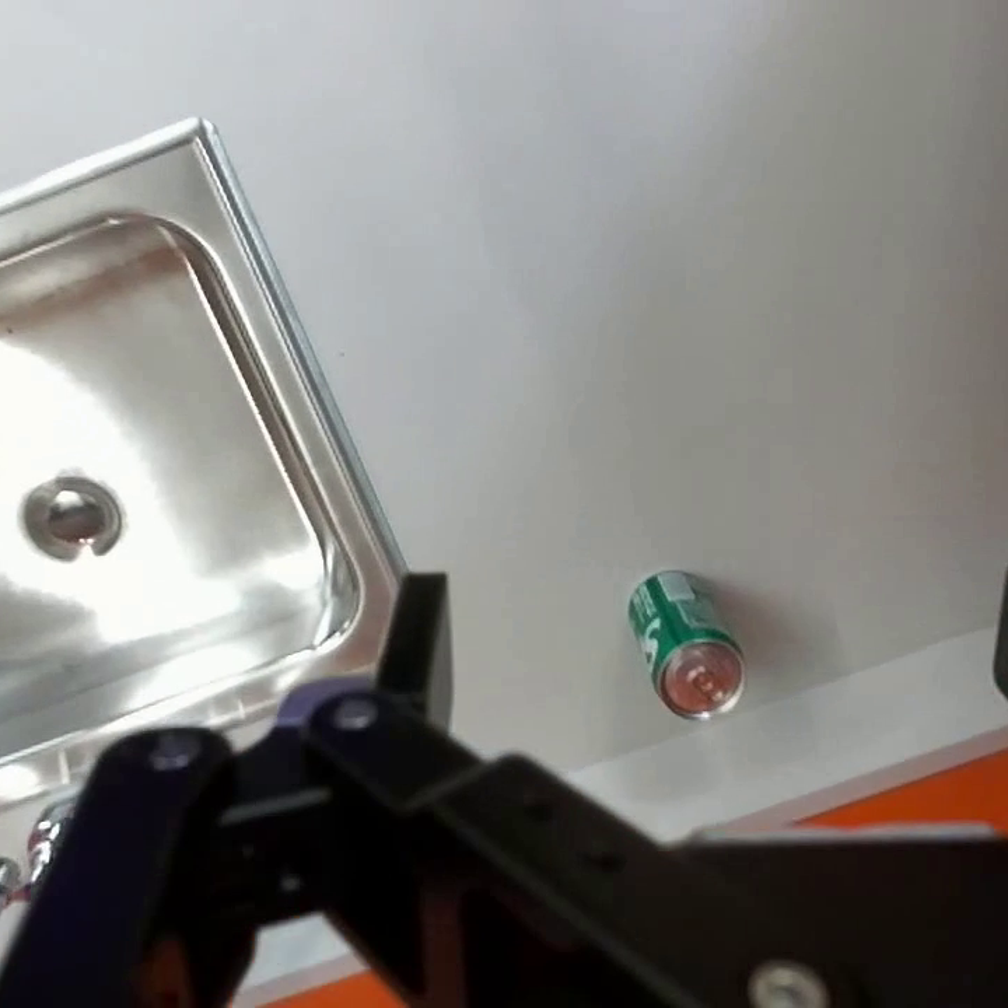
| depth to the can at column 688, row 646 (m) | 0.607 |
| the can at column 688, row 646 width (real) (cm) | 5.1 |
